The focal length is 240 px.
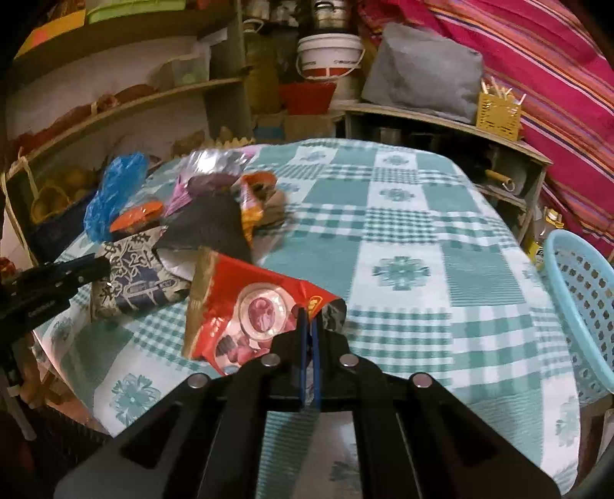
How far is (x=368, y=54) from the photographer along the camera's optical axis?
2.530 feet

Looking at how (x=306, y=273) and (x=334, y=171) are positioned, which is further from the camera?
(x=334, y=171)

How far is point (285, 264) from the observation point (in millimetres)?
205

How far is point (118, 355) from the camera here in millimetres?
132

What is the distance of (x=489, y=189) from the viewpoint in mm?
620

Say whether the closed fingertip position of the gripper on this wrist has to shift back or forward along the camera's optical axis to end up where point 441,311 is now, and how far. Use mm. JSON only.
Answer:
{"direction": "forward", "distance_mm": 22}

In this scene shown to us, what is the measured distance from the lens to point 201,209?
19.9cm

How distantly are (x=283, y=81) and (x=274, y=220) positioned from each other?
103.4 centimetres

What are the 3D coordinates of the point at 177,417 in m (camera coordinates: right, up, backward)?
(-0.038, -0.049, -0.048)

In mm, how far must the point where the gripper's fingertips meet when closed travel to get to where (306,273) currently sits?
68

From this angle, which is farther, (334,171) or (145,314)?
(334,171)

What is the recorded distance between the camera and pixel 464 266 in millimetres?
184

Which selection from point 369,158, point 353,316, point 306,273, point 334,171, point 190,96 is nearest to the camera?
point 353,316

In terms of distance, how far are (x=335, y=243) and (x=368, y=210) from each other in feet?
0.246

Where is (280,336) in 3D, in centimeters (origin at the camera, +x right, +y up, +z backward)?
(-1.2, -3.6, -9.6)

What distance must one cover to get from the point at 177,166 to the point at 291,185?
36.9 centimetres

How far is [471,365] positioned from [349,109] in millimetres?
842

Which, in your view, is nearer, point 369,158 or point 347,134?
point 369,158

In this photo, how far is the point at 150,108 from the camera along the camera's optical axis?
2.038 feet

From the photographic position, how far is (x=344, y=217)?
0.259 meters

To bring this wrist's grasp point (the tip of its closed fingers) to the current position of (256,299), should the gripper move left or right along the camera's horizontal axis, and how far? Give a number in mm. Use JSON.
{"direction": "left", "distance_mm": 32}

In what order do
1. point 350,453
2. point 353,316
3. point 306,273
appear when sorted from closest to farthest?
point 350,453
point 353,316
point 306,273

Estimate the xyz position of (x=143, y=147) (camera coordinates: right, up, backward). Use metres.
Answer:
(-0.624, 0.394, -0.669)

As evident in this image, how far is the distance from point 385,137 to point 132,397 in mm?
975

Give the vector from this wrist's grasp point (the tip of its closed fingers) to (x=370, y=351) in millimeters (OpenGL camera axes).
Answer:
(37, -26, -6)

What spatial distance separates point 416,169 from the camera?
14.56 inches

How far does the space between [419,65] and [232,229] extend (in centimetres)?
85.3
